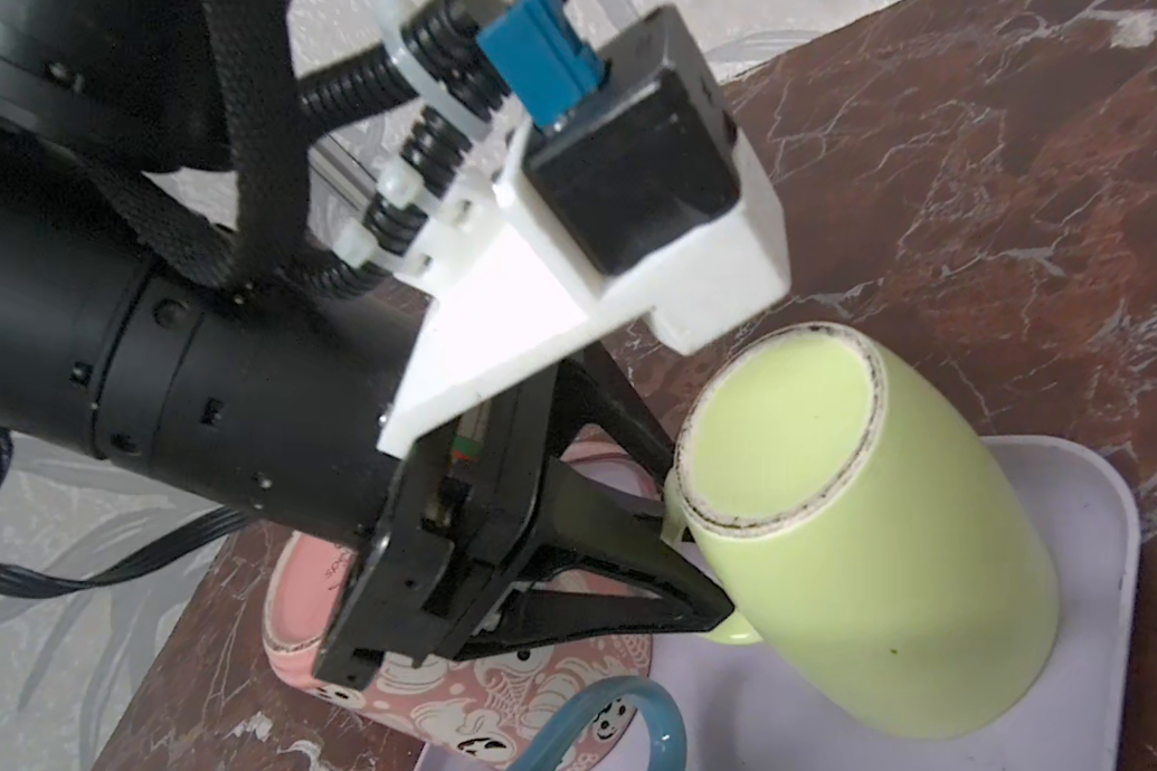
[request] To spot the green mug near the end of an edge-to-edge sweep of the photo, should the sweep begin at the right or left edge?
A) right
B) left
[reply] B) left
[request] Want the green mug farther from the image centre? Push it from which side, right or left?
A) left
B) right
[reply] A) left
